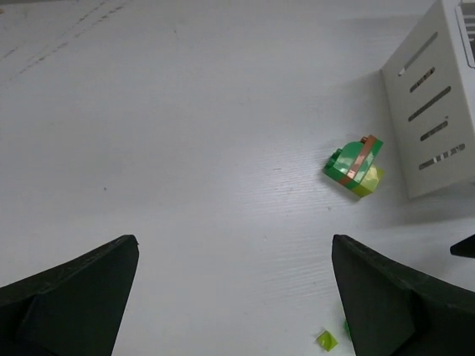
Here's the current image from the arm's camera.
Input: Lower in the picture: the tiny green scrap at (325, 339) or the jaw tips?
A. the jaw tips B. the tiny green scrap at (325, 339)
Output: B
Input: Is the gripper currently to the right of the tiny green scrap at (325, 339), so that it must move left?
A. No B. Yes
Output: A
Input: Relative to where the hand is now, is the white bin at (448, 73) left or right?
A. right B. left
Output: A
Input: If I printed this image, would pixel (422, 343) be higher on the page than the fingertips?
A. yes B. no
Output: B
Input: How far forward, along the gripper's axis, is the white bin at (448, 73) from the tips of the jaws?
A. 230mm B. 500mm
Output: A
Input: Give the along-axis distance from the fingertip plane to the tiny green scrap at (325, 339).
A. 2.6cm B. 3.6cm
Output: B
